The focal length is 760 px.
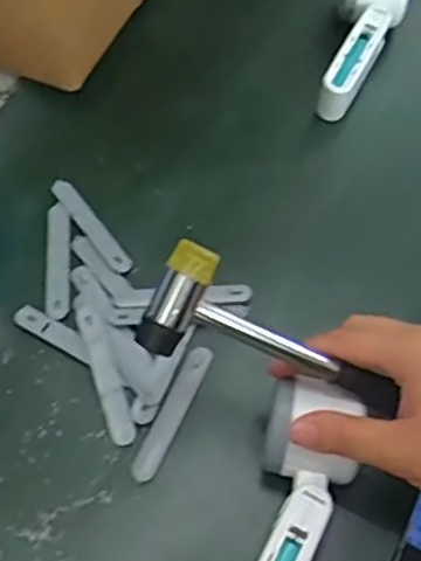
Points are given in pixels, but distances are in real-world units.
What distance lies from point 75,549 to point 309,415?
0.162 metres

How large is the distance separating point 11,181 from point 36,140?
1.58 inches

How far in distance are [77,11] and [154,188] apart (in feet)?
0.462

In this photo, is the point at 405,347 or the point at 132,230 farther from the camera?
the point at 132,230

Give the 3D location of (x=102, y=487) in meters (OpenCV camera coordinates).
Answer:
(-0.067, 0.127, 0.473)

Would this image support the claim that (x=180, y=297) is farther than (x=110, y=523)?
No

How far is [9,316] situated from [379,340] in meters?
0.249

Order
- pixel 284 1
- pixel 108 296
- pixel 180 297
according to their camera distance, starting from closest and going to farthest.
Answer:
1. pixel 180 297
2. pixel 108 296
3. pixel 284 1

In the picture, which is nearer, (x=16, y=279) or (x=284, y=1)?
(x=16, y=279)

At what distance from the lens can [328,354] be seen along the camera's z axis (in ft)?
1.427

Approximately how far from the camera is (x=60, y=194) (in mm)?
571

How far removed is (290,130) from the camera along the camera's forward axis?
2.492 feet

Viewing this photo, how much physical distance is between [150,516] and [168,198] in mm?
235

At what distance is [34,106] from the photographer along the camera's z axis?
613 millimetres

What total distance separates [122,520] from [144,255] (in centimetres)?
18.5

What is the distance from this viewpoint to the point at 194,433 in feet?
1.626

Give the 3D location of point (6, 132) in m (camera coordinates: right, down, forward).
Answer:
(-0.164, -0.119, 0.604)

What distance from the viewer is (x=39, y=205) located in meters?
0.573

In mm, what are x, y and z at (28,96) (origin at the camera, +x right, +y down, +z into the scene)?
(-149, -151, 616)

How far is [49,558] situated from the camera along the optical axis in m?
0.454

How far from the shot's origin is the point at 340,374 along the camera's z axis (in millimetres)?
433

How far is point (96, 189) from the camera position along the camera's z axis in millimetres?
577

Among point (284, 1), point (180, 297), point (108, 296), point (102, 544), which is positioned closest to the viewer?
point (180, 297)
